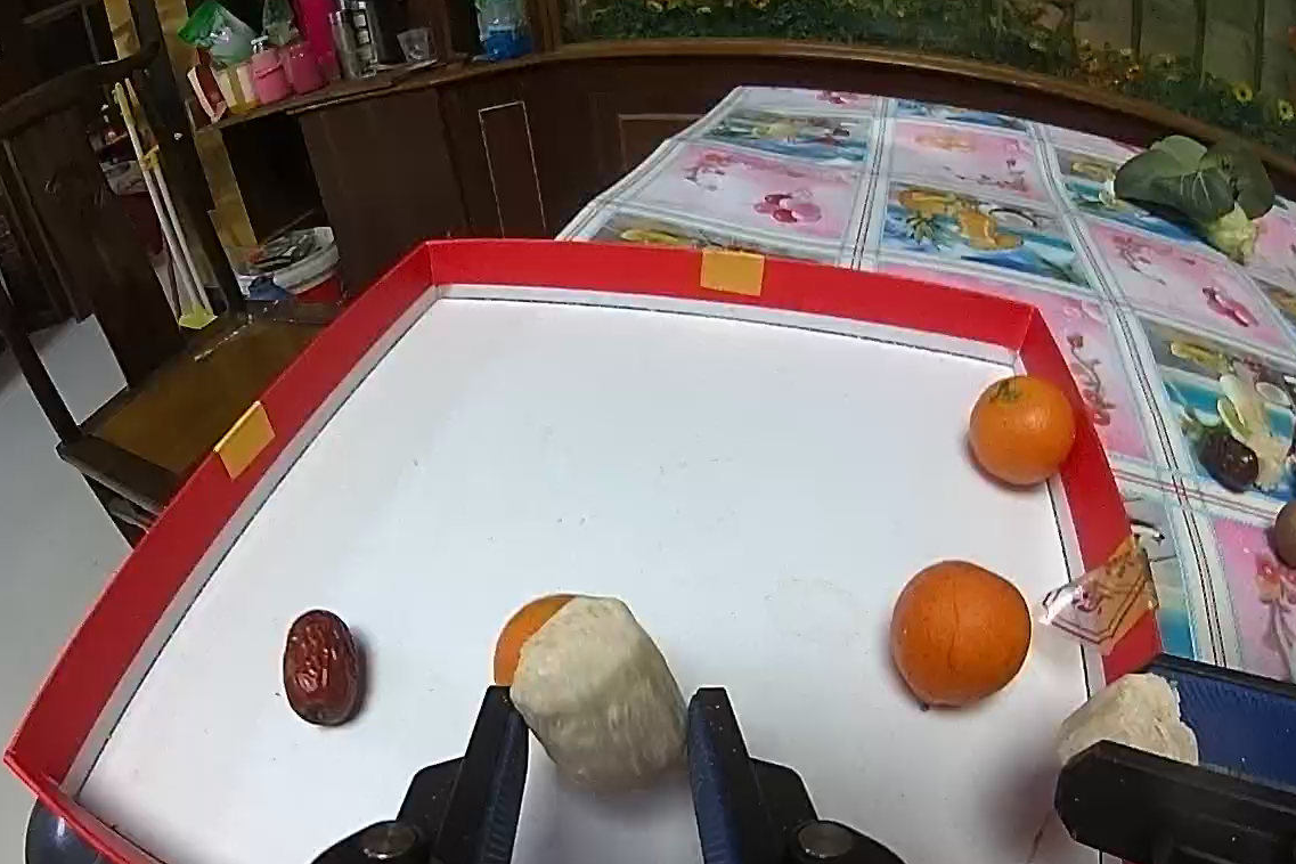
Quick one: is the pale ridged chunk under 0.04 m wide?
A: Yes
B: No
A: Yes
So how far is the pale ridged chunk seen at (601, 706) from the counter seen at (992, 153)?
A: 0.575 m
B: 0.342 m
A: 0.575 m
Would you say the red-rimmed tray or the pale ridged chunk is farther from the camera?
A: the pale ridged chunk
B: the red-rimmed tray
B: the red-rimmed tray
